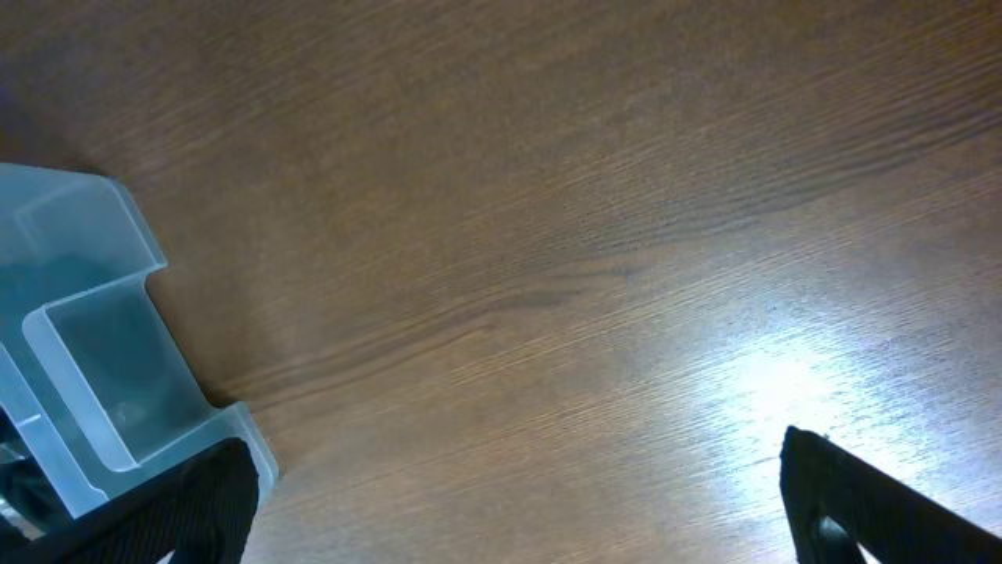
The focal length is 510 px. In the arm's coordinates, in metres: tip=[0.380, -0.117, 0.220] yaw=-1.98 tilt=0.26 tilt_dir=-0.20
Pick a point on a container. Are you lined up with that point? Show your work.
Container: at (74, 274)
Going straight down, the gripper lands at: (518, 272)
Offset right in the picture ≈ -0.242 m
Offset up in the picture ≈ 0.005 m
Picture right, in the arm's axes = (cos(yaw), sin(yaw)) = (cos(-1.98), sin(-1.98)) = (-0.398, -0.917)
Picture up, in the arm's axes = (-sin(yaw), cos(yaw)) = (0.917, -0.398)
Move = offset right × picture right + offset up × picture up = -0.242 × (-0.398, -0.917) + 0.005 × (0.917, -0.398) = (0.101, 0.220) m
Target = tip + move = (0.380, -0.117) + (0.101, 0.220) = (0.481, 0.103) m
Distance to move = √(0.101² + 0.220²) = 0.242 m
Lined up (within 0.02 m)? 0.242 ≥ 0.02, so no
